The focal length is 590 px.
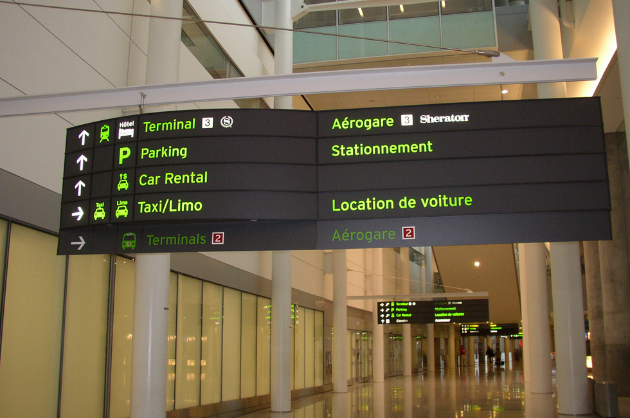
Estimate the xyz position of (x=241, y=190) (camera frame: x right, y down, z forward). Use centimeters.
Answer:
(-77, -20, 619)

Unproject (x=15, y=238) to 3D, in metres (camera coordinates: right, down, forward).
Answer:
(-4.41, 0.43, 8.71)

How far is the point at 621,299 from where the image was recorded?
763 inches

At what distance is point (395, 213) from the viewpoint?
6012mm

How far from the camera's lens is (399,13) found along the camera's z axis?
19328 millimetres

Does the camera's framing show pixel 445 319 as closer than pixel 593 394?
No

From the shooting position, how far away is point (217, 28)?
16094mm

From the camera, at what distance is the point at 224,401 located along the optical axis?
52.2 feet

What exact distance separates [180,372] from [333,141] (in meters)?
9.18

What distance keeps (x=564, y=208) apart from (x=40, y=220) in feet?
24.5

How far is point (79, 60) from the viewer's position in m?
10.0

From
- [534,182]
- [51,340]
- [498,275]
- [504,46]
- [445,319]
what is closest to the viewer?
[534,182]

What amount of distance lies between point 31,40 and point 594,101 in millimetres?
7723

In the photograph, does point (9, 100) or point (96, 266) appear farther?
point (96, 266)

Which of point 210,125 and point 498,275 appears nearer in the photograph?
point 210,125

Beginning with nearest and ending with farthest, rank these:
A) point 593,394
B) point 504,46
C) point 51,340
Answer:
point 51,340 → point 593,394 → point 504,46

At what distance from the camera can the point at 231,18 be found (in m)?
17.2

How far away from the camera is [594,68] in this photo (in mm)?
6059

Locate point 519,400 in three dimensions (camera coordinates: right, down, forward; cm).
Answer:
(653, 610, 1891)

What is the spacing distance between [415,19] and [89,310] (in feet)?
45.0

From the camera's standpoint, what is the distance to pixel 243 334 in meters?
17.7

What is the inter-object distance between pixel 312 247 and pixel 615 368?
17263 mm

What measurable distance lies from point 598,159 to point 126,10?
924cm
